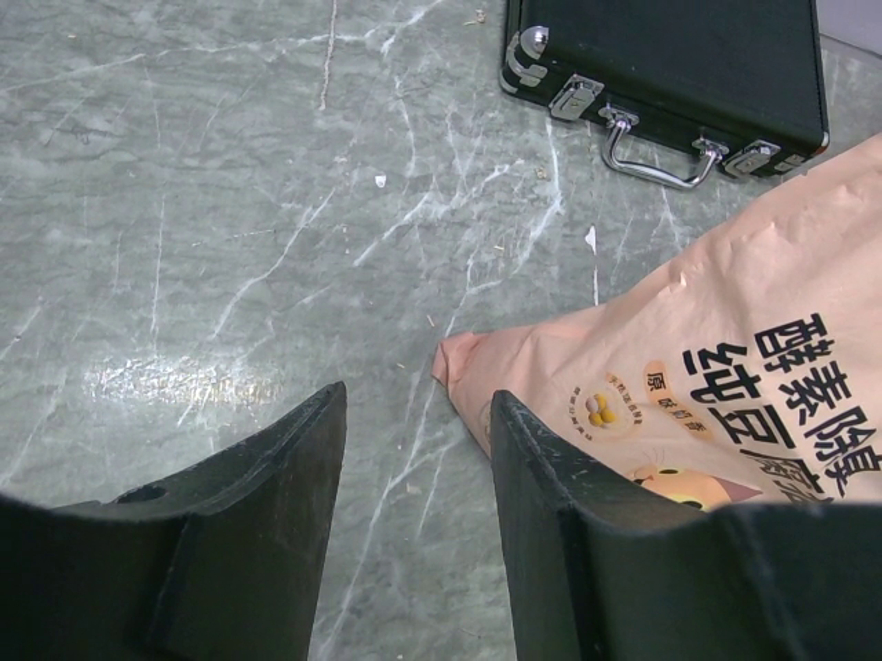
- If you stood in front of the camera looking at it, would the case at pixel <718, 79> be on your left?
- yes
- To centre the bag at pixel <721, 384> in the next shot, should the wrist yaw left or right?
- right
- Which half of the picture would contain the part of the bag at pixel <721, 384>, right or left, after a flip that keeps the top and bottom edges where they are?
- left
